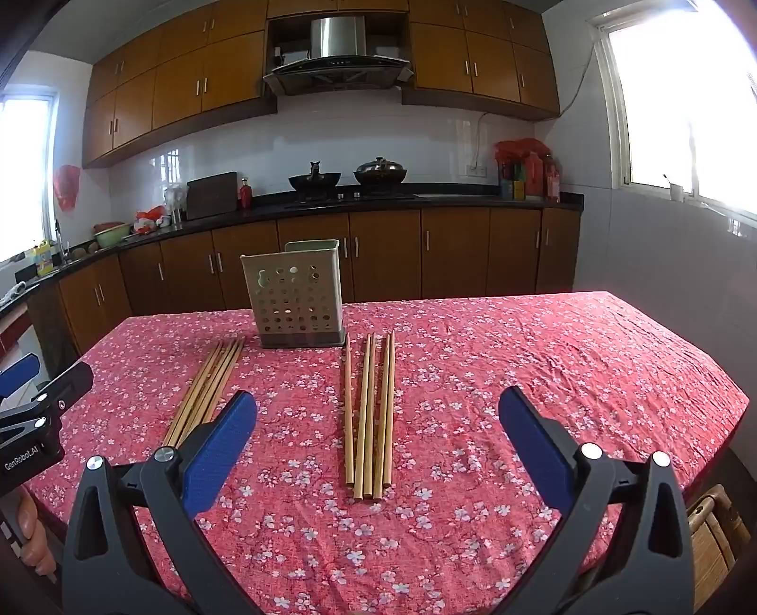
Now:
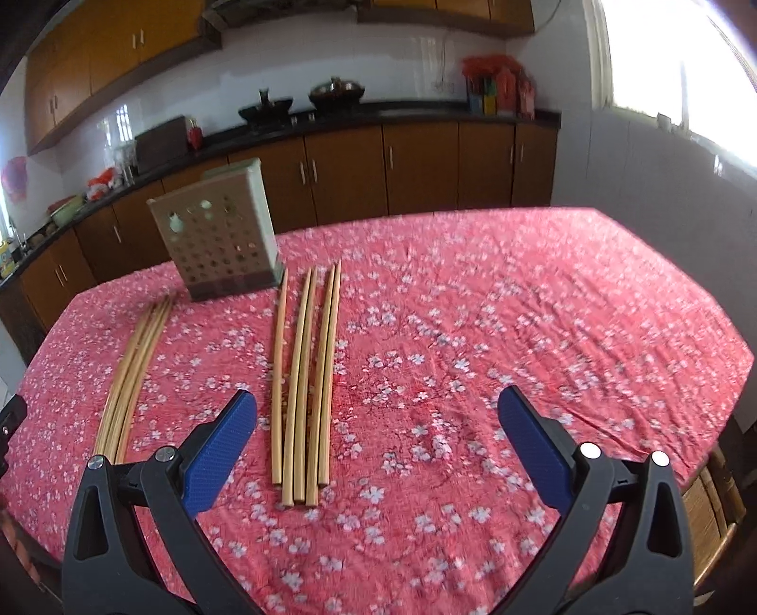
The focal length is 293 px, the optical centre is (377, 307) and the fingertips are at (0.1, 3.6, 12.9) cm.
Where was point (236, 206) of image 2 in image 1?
[319, 275]
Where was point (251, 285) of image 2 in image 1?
[319, 342]
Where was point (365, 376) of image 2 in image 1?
[417, 415]
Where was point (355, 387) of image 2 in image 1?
[410, 422]
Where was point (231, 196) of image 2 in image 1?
[317, 266]
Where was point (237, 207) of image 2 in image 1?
[320, 277]
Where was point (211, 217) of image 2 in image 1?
[295, 280]
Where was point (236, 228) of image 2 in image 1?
[315, 293]
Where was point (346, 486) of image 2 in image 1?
[403, 487]
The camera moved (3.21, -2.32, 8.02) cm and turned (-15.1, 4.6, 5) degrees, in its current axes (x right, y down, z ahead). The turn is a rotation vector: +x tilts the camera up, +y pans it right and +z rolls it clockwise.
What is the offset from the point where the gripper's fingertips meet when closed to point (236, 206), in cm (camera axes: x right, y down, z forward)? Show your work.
Match in image 1: (319, 275)
Lens distortion: too large to triangulate
Depth ≈ 25.8 cm
Right of the camera ≈ -14.2 cm
Down from the camera ≈ -10.2 cm
Offset = (right, down, depth) − fingertips = (-14.2, -10.2, 25.8) − (0.1, 3.6, 12.9) = (-14.3, -13.8, 12.9) cm
Between the fingers? no
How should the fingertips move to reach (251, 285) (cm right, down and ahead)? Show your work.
Match in image 1: (319, 342)
Lens distortion: too large to triangulate
Depth ≈ 32.1 cm
Right of the camera ≈ -14.8 cm
Down from the camera ≈ -2.6 cm
Offset = (right, down, depth) − fingertips = (-14.8, -2.6, 32.1) − (0.1, 3.6, 12.9) = (-14.9, -6.2, 19.2) cm
Between the fingers? no
